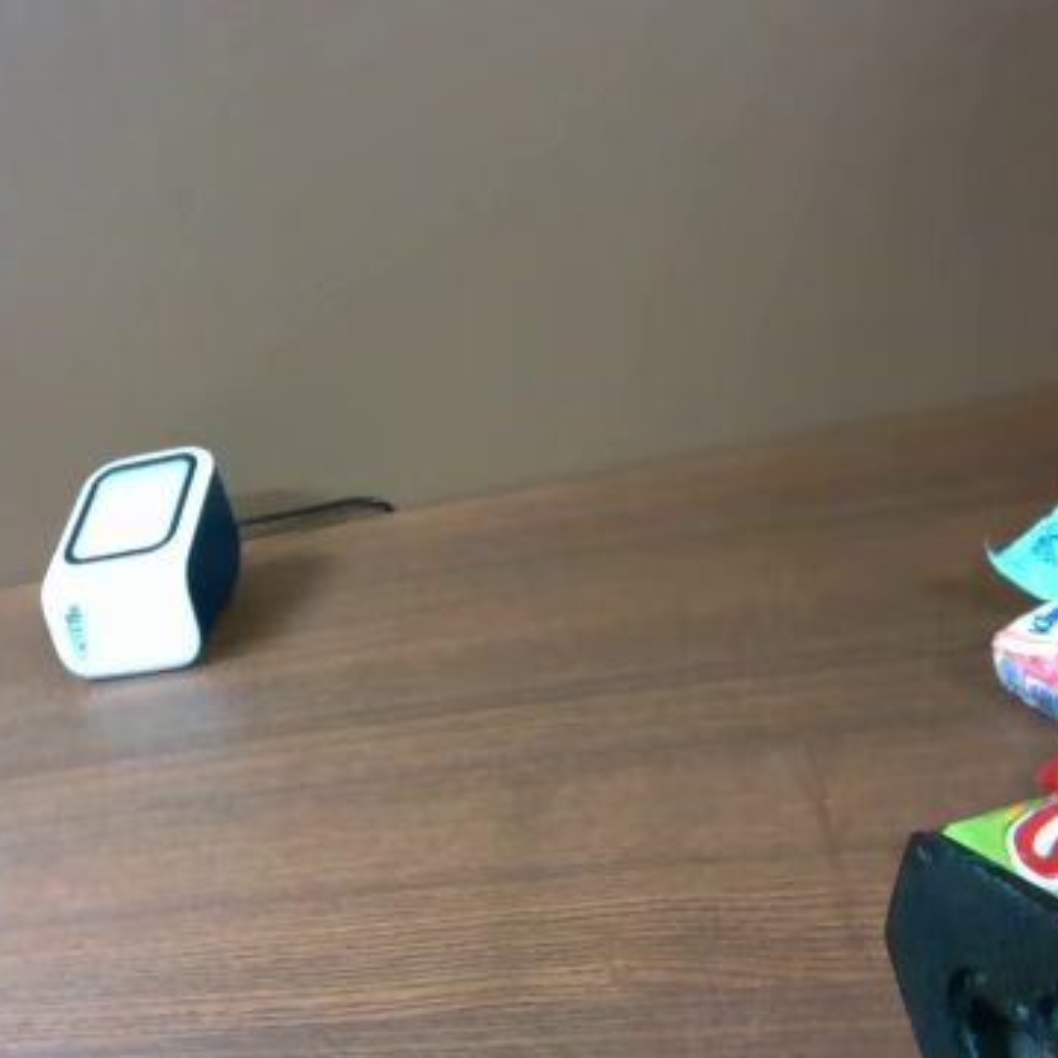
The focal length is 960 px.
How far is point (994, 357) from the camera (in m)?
0.58
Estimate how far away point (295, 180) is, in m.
0.56
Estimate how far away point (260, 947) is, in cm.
33.6
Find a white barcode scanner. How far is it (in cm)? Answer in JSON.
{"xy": [142, 568], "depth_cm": 51.3}
